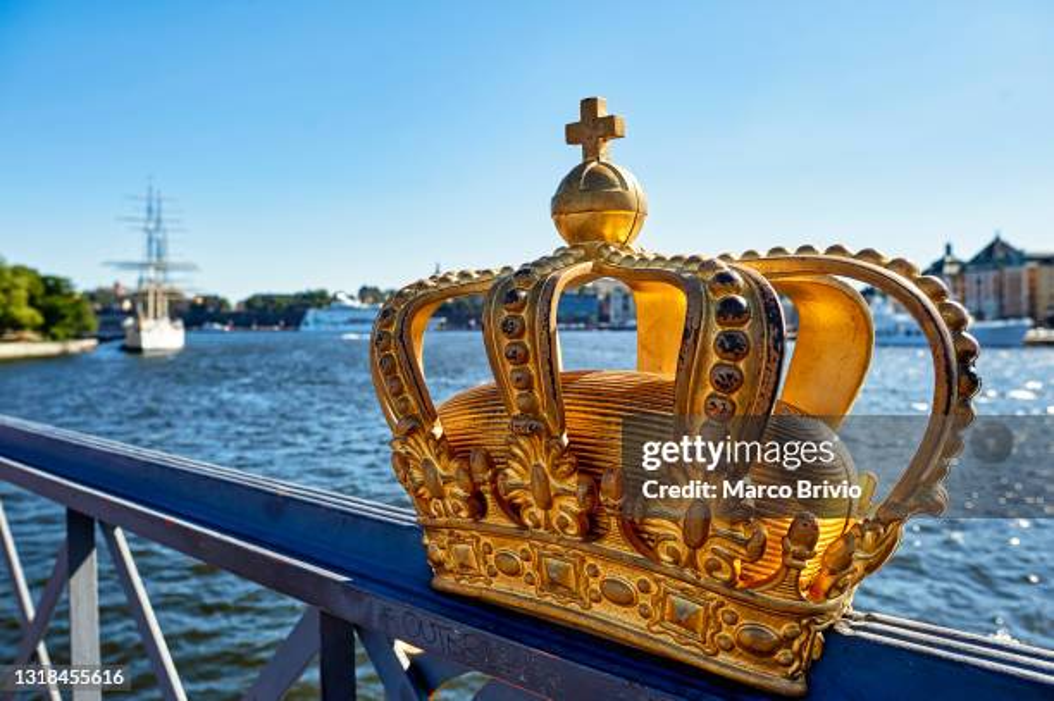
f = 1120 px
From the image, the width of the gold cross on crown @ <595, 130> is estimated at 0.08 m.
